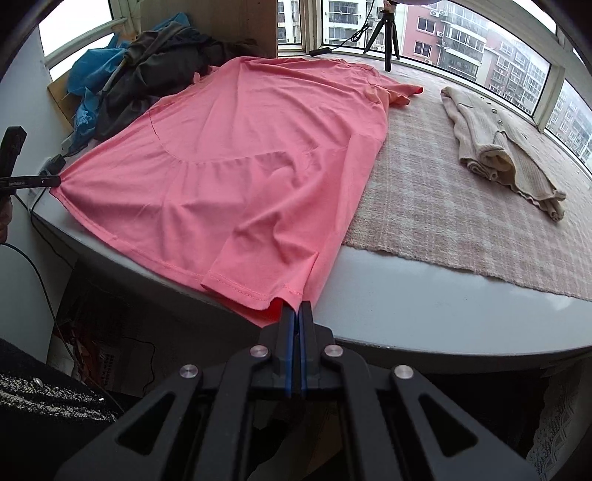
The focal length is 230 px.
Of the pink T-shirt @ [241, 155] and the spot at pixel [406, 123], is the latter farther from the camera? Yes or no? It may not be in the frame, in which case answer missing.
Yes.
what's the real distance the spot at pixel [322, 334] to the spot at pixel [279, 153]
193 millimeters.
Am I right that the white table @ [426, 307] is closer to the camera than the spot at pixel [303, 309], or not? Yes or no? It may not be in the frame, in which case answer missing.
No.
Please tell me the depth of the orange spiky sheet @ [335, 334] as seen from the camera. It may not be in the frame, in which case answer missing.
missing
